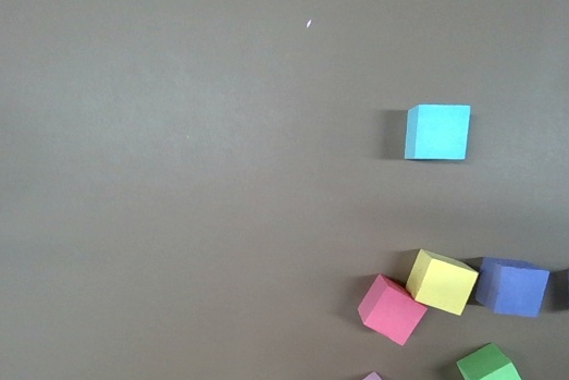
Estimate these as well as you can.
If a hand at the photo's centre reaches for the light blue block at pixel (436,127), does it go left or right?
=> right
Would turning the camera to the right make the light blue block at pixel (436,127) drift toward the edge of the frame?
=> no
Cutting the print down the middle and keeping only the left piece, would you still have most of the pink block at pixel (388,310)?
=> no
